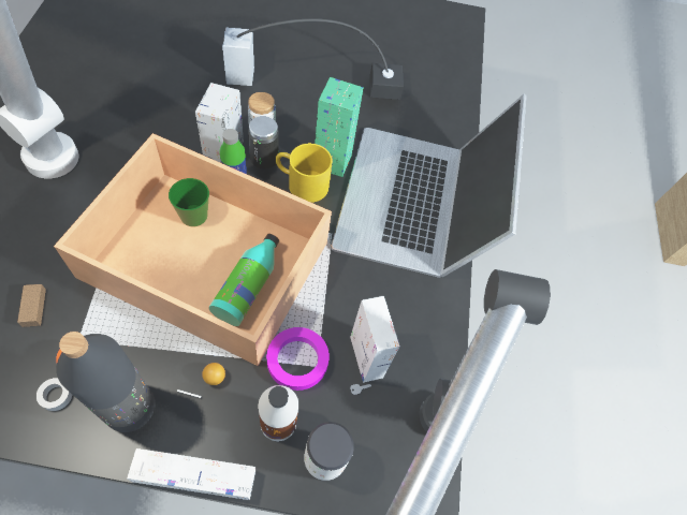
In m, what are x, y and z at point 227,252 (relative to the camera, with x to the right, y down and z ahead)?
(-0.239, -0.010, 1.137)

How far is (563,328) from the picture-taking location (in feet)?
6.730

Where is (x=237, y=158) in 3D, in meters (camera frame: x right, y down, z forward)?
(-0.213, -0.200, 1.118)

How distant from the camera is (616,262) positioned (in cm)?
222.4

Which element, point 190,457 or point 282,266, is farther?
point 282,266

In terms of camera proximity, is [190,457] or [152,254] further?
[152,254]

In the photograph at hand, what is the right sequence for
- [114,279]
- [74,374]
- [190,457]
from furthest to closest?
[114,279] → [190,457] → [74,374]

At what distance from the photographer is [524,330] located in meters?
2.031

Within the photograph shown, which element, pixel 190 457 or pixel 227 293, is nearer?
pixel 190 457

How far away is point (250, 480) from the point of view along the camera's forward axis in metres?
0.897

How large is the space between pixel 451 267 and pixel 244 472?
54.9cm

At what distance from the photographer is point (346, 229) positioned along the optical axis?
118.5cm

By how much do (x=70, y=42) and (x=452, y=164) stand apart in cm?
99.7

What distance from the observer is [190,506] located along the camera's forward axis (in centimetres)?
163.4

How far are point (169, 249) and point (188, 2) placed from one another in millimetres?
780

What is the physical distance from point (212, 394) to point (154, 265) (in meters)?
0.291

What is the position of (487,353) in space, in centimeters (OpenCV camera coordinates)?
(17.6, 11.7, 67.6)

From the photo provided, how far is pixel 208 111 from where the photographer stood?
43.96 inches

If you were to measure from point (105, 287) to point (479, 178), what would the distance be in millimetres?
777

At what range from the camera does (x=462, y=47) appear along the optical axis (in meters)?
1.533

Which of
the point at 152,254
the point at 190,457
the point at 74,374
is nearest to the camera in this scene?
the point at 74,374

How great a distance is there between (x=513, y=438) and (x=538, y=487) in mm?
161

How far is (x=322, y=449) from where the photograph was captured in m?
0.863
